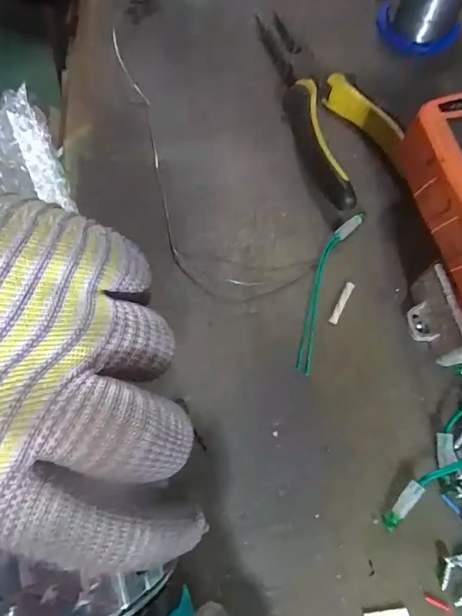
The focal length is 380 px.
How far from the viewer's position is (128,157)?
0.838ft

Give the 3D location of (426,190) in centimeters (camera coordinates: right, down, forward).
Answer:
(9.8, -5.9, 19.3)

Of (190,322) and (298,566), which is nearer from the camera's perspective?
(298,566)

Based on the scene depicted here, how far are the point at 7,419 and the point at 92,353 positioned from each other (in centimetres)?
2.3

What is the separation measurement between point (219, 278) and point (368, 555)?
0.524 feet

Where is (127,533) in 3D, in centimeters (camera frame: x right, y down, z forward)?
(-2.7, 5.9, 10.0)

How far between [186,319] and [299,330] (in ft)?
0.21

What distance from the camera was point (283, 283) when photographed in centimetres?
22.8

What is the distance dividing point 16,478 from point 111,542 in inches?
1.14

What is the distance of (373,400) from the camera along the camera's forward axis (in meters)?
0.20

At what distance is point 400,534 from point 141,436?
160mm

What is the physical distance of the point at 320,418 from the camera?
20.2cm

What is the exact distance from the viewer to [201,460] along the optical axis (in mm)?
191

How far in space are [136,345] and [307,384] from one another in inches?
4.97

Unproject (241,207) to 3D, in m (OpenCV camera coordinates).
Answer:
(0.007, -0.066, 0.249)

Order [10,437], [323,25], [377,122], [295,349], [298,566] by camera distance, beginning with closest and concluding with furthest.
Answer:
[10,437] → [298,566] → [295,349] → [377,122] → [323,25]

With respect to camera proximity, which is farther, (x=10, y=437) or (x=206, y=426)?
(x=206, y=426)

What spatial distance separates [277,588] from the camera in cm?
17.5

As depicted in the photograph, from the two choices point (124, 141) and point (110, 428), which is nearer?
point (110, 428)

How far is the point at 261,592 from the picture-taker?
17.5 centimetres

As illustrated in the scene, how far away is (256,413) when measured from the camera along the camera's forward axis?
0.662 ft

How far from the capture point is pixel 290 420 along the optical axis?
7.96 inches

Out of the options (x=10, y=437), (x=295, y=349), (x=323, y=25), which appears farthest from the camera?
(x=323, y=25)
